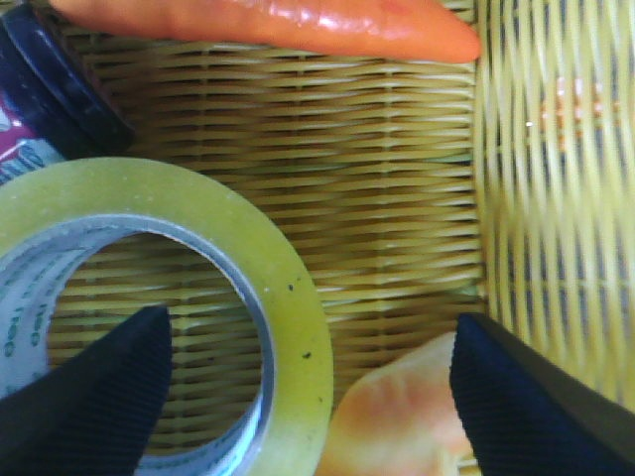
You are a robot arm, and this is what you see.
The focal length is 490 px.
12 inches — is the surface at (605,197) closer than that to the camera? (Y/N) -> Y.
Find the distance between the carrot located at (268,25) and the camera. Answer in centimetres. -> 15.0 centimetres.
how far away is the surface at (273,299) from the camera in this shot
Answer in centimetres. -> 12.7 centimetres.
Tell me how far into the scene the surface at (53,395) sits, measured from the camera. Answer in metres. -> 0.081 metres.
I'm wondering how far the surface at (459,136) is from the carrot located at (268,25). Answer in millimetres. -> 83 millimetres.
